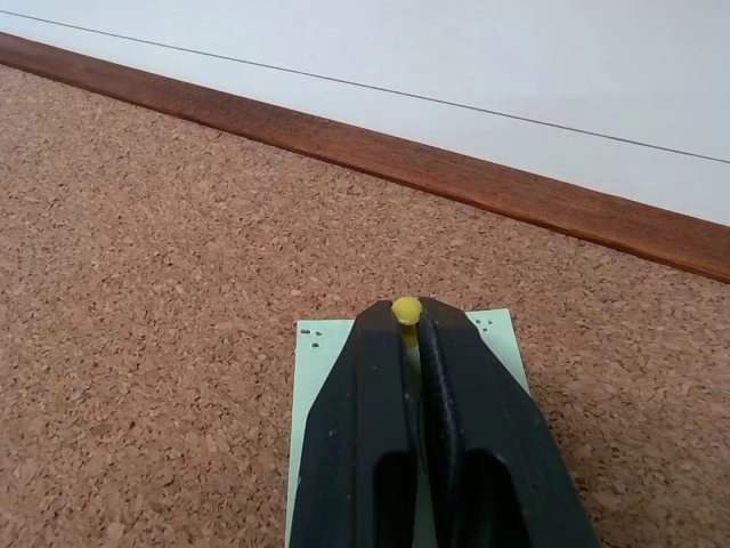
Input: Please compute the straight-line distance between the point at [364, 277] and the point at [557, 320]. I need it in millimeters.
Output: 47 millimeters
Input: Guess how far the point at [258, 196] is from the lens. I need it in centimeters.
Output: 13.5 centimeters
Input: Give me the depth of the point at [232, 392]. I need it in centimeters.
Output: 9.8 centimeters
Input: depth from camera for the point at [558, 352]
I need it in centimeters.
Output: 10.0 centimeters
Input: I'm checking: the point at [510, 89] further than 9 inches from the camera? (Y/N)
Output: N
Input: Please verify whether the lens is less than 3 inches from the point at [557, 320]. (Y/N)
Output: N
